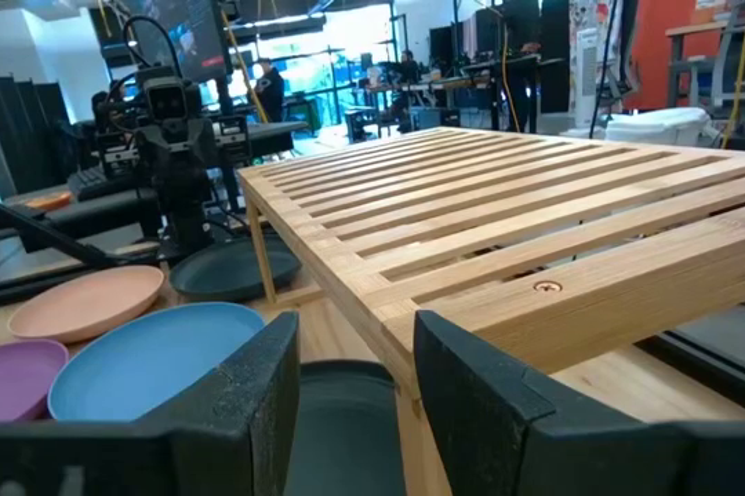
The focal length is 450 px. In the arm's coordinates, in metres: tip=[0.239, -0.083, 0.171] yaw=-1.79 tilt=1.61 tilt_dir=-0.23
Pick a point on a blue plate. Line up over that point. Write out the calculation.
Blue plate: at (149, 358)
Where the gripper would land: (372, 397)
Gap right in the picture ≈ -0.214 m
Gap up in the picture ≈ 0.306 m
Picture right, in the arm's axes = (cos(yaw), sin(yaw)) = (cos(-1.79), sin(-1.79)) = (-0.217, -0.976)
Picture up, in the arm's axes = (-sin(yaw), cos(yaw)) = (0.976, -0.217)
Move = gap right × picture right + gap up × picture up = -0.214 × (-0.217, -0.976) + 0.306 × (0.976, -0.217) = (0.345, 0.142) m
Target = tip + move = (0.239, -0.083) + (0.345, 0.142) = (0.584, 0.059) m
Length of the move = √(0.345² + 0.142²) = 0.373 m
Lined up already (within 0.02 m)? 0.373 ≥ 0.02, so no
